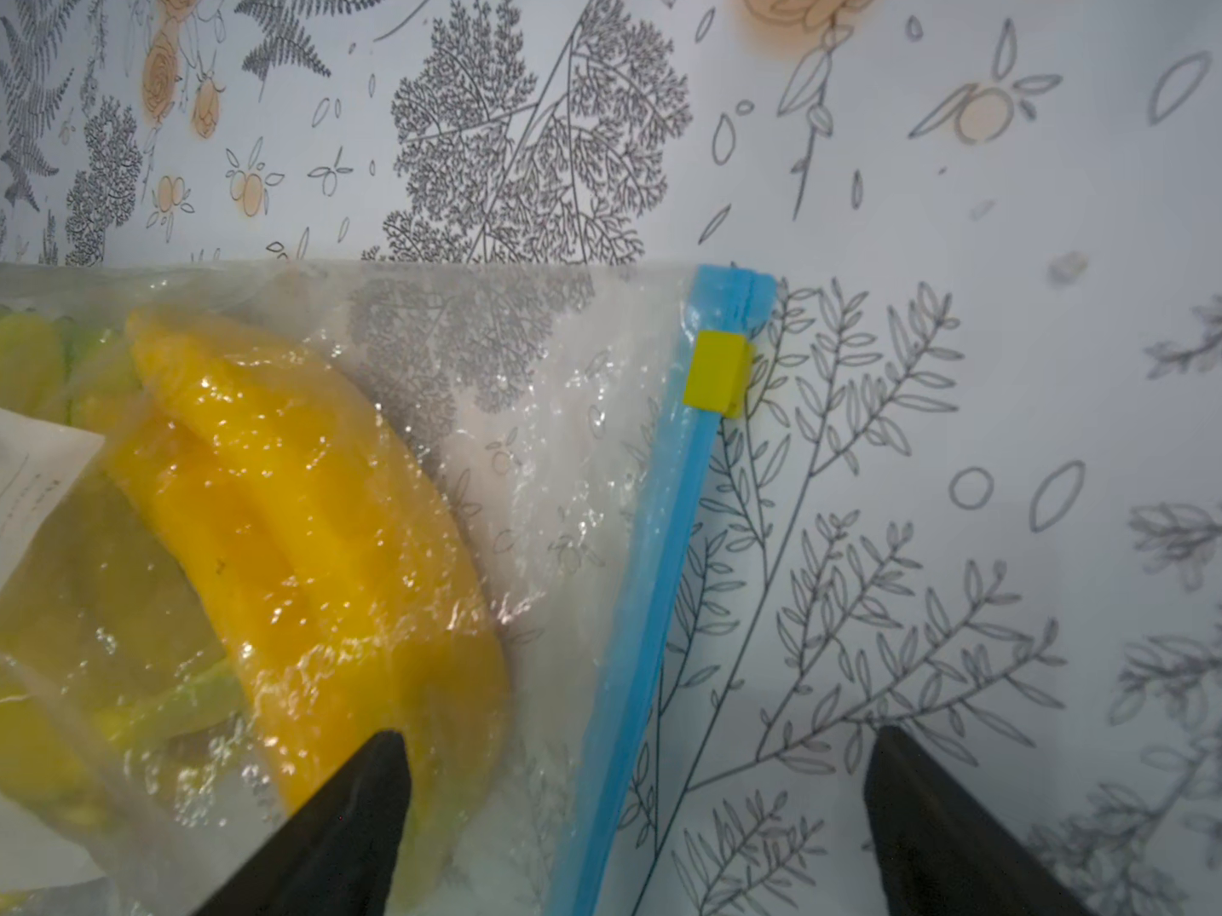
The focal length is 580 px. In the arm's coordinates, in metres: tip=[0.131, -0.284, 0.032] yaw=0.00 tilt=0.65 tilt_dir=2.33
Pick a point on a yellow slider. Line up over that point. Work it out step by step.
Yellow slider: at (718, 374)
Going straight down, the gripper lands at: (686, 691)
Offset right in the image ≈ 0.010 m
Offset up in the image ≈ 0.060 m
Image right, in the arm's axes = (cos(yaw), sin(yaw)) = (cos(0.00), sin(0.00)) = (1.000, 0.000)
Image up, in the arm's axes = (-sin(yaw), cos(yaw)) = (0.000, 1.000)
Move = offset right × image right + offset up × image up = 0.010 × (1.000, 0.000) + 0.060 × (0.000, 1.000) = (0.010, 0.060) m
Target = tip + move = (0.131, -0.284) + (0.010, 0.060) = (0.141, -0.224) m
Length of the move = √(0.010² + 0.060²) = 0.061 m
Already lined up (within 0.02 m)? 0.061 ≥ 0.02, so no
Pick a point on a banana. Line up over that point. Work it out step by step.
Banana: at (296, 498)
Going straight down, the gripper lands at: (686, 691)
Offset right in the image ≈ -0.073 m
Offset up in the image ≈ 0.037 m
Image right, in the arm's axes = (cos(yaw), sin(yaw)) = (cos(0.00), sin(0.00)) = (1.000, 0.000)
Image up, in the arm's axes = (-sin(yaw), cos(yaw)) = (0.000, 1.000)
Move = offset right × image right + offset up × image up = -0.073 × (1.000, 0.000) + 0.037 × (0.000, 1.000) = (-0.073, 0.037) m
Target = tip + move = (0.131, -0.284) + (-0.073, 0.037) = (0.058, -0.247) m
Length of the move = √((-0.073)² + 0.037²) = 0.082 m
Already lined up (within 0.02 m)? 0.082 ≥ 0.02, so no
